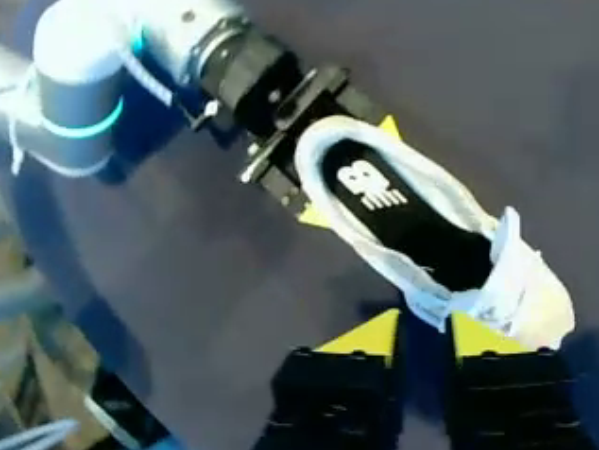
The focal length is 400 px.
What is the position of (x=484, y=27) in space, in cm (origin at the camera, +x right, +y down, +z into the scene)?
(18.7, -21.0, 34.9)

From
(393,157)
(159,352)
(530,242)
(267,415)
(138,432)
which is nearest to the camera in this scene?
(393,157)

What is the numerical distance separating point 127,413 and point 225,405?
767mm

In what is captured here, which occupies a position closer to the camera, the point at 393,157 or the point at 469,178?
the point at 393,157

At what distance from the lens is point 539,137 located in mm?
335

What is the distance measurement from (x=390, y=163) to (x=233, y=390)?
29.7cm

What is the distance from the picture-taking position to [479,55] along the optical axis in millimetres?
352

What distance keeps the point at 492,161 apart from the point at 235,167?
26.3cm

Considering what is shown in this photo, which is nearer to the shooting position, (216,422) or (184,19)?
(184,19)

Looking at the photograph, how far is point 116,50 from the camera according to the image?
305 mm

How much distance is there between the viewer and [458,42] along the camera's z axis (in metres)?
0.357

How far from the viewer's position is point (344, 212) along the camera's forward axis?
346 millimetres

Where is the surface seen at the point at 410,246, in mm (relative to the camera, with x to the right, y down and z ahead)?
(95, 20, 335)

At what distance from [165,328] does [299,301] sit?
170 millimetres

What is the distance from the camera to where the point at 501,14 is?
0.344 meters

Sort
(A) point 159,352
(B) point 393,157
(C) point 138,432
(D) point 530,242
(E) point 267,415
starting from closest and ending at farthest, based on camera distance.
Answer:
(B) point 393,157 → (D) point 530,242 → (E) point 267,415 → (A) point 159,352 → (C) point 138,432

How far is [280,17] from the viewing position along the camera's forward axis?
40.9 cm

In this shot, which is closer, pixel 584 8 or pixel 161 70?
pixel 584 8

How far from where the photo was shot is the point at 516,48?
1.117ft

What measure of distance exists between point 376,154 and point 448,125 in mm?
90

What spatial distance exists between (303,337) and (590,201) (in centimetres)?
32.4

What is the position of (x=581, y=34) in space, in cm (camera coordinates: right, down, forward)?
(30.0, -20.9, 31.9)

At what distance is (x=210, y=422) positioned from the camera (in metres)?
0.425
